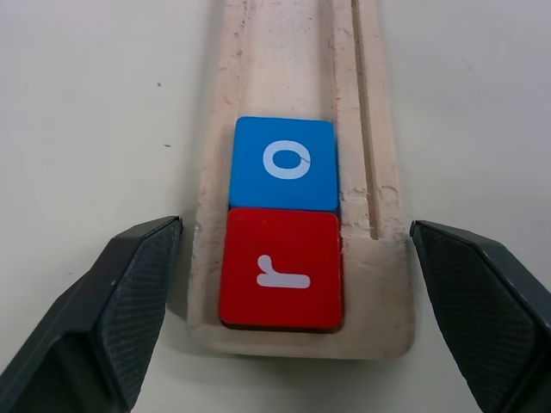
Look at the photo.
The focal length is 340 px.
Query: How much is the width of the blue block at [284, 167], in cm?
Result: 3 cm
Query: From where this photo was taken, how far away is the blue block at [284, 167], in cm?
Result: 10 cm
